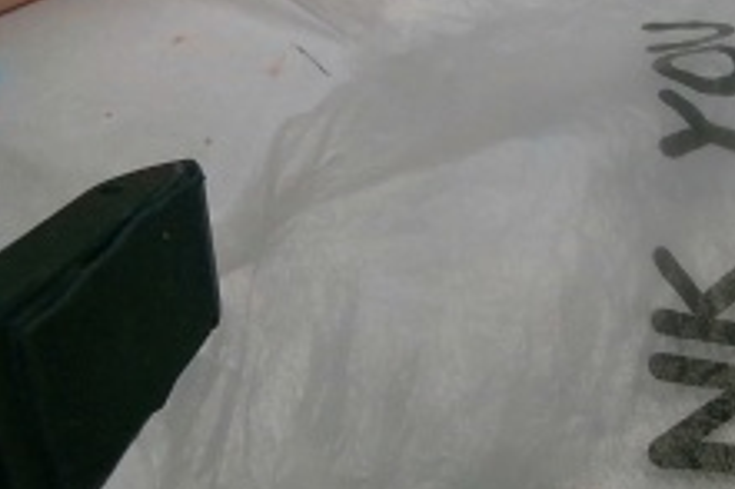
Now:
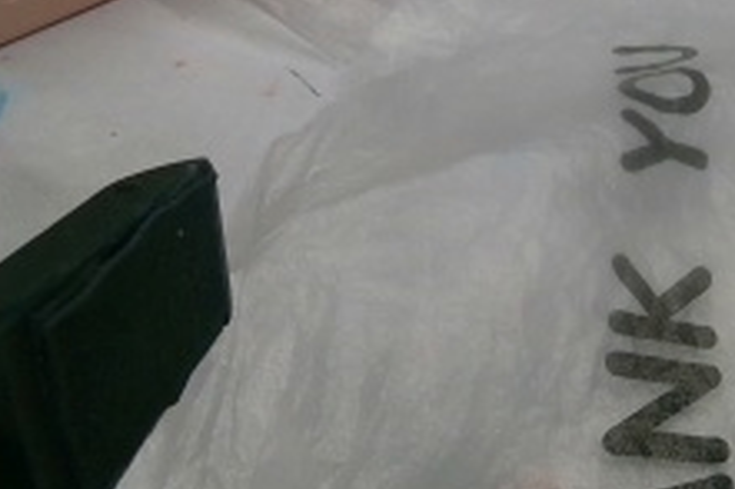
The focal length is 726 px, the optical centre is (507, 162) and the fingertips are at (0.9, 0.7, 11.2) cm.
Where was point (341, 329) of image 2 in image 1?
[362, 330]
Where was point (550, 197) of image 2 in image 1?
[586, 185]
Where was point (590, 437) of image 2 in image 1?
[634, 448]
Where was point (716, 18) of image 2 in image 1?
out of view
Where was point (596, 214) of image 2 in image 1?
[636, 203]
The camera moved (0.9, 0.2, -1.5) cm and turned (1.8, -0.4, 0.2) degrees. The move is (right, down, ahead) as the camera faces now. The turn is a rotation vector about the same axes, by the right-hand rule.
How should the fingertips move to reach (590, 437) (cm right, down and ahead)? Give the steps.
In image 1: (634, 448)
Lens distortion: small
Without the rotation = (634, 448) rotated by (-1.8, 0.4, -0.2) degrees = (642, 475)
Parallax in x = 642 - 590 = 52 px
Pixels from centre = 642 - 507 = 135 px
Depth = (focal length * move right - pixels from centre * move ahead) / parallax = (726 * 0.9 - 135 * (-1.5)) / 52 = (653.4 - (-202.5)) / 52 = 855.9 / 52 = 16.5 cm
Right of the camera = (x - centre x) * depth / focal length = (590 - 507) * 16.5 / 726 = 1.9 cm
Down from the camera = (y - centre y) * depth / focal length = (437 - 162) * 16.5 / 726 = 6.2 cm
From the fingertips = (right, down, depth) - fingertips = (1.9, 6.2, 16.5) - (0.9, 0.7, 11.2) = (1.0, 5.5, 5.3) cm
Between the fingers? no
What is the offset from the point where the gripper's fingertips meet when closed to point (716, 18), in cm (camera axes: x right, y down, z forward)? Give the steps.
In image 1: out of view, so can't triangulate
Depth by eye ~ 27.2 cm
Right of the camera = (x - centre x) * depth / focal length = (716 - 507) * 27.2 / 726 = 7.8 cm
Down from the camera = (y - centre y) * depth / focal length = (18 - 162) * 27.2 / 726 = -5.4 cm
From the fingertips = (right, down, depth) - fingertips = (7.8, -5.4, 27.2) - (0.9, 0.7, 11.2) = (6.9, -6.1, 16.0) cm
Between the fingers? no
